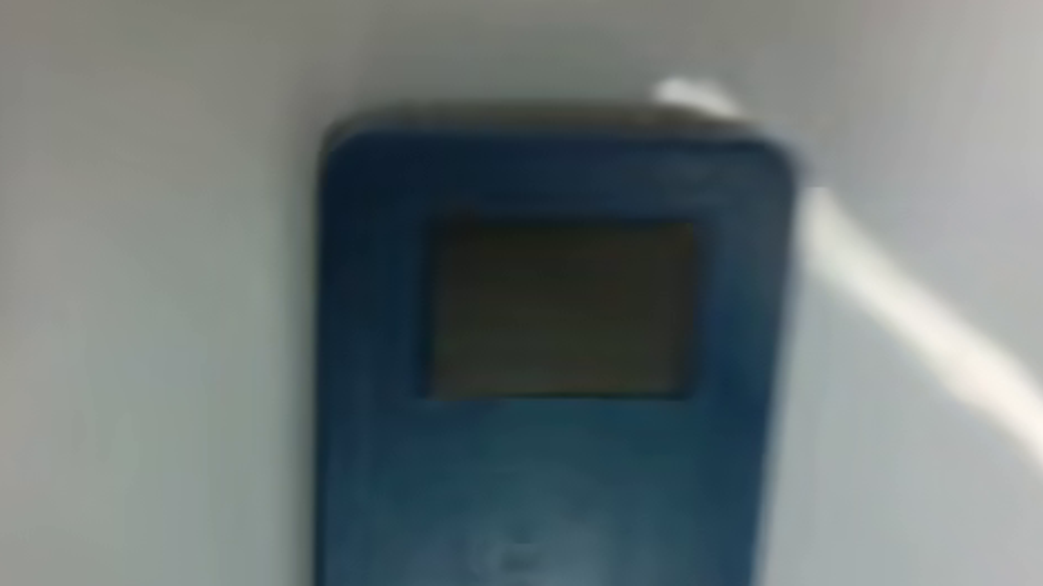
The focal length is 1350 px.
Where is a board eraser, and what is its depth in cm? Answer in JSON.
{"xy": [556, 290], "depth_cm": 17.4}
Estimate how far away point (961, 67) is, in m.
0.177
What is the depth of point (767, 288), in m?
0.178
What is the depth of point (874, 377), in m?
0.189
